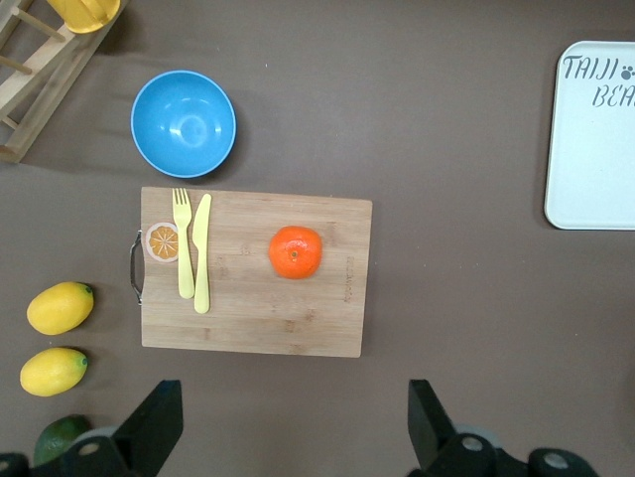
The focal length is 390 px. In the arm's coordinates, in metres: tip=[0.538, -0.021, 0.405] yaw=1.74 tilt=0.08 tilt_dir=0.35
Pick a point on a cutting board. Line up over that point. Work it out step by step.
Cutting board: at (263, 312)
Going straight down, the gripper lands at: (309, 246)
Gap right in the image ≈ -0.072 m
Gap up in the image ≈ -0.104 m
Image right, in the arm's axes = (cos(yaw), sin(yaw)) = (cos(1.74), sin(1.74)) = (-0.168, 0.986)
Image up, in the arm's axes = (-sin(yaw), cos(yaw)) = (-0.986, -0.168)
Move = gap right · image right + gap up · image up = -0.072 · (-0.168, 0.986) + (-0.104) · (-0.986, -0.168) = (0.115, -0.054) m
Goal = tip + move = (0.538, -0.021) + (0.115, -0.054) = (0.653, -0.075) m
Length of the move = √(0.115² + (-0.054)²) = 0.127 m
Lined up before moving (within 0.02 m)? 0.127 ≥ 0.02, so no
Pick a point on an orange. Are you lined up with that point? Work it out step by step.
Orange: at (296, 245)
Going straight down, the gripper lands at: (309, 246)
Gap right in the image ≈ -0.017 m
Gap up in the image ≈ 0.003 m
Image right, in the arm's axes = (cos(yaw), sin(yaw)) = (cos(1.74), sin(1.74)) = (-0.168, 0.986)
Image up, in the arm's axes = (-sin(yaw), cos(yaw)) = (-0.986, -0.168)
Move = gap right · image right + gap up · image up = -0.017 · (-0.168, 0.986) + 0.003 · (-0.986, -0.168) = (0.000, -0.017) m
Goal = tip + move = (0.538, -0.021) + (0.000, -0.017) = (0.538, -0.038) m
Length of the move = √(0.000² + (-0.017)²) = 0.017 m
Lined up (within 0.02 m)? 0.017 < 0.02, so yes
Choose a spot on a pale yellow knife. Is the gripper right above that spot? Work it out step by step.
Pale yellow knife: at (201, 221)
Going straight down, the gripper lands at: (309, 246)
Gap right in the image ≈ -0.153 m
Gap up in the image ≈ 0.033 m
Image right, in the arm's axes = (cos(yaw), sin(yaw)) = (cos(1.74), sin(1.74)) = (-0.168, 0.986)
Image up, in the arm's axes = (-sin(yaw), cos(yaw)) = (-0.986, -0.168)
Move = gap right · image right + gap up · image up = -0.153 · (-0.168, 0.986) + 0.033 · (-0.986, -0.168) = (-0.007, -0.156) m
Goal = tip + move = (0.538, -0.021) + (-0.007, -0.156) = (0.531, -0.177) m
Length of the move = √((-0.007)² + (-0.156)²) = 0.156 m
Lined up (within 0.02 m)? 0.156 ≥ 0.02, so no
